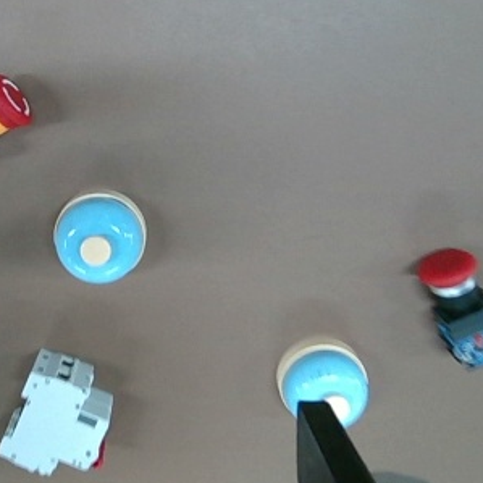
- To place the white breaker at the red-capped push button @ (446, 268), which direction across the image would it travel, left or right?
- right
- Do you think the white breaker is too wide for the gripper fingers if they open to 0.1 metres? (yes/no)
- no
- On screen, is the red-capped push button positioned down or up compared with the white breaker?
- up
